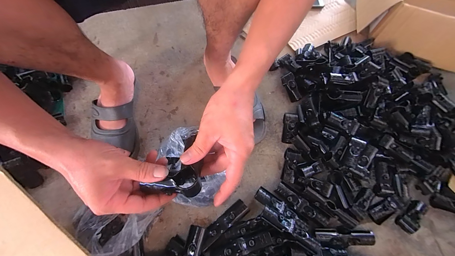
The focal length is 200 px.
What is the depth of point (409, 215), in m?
0.455
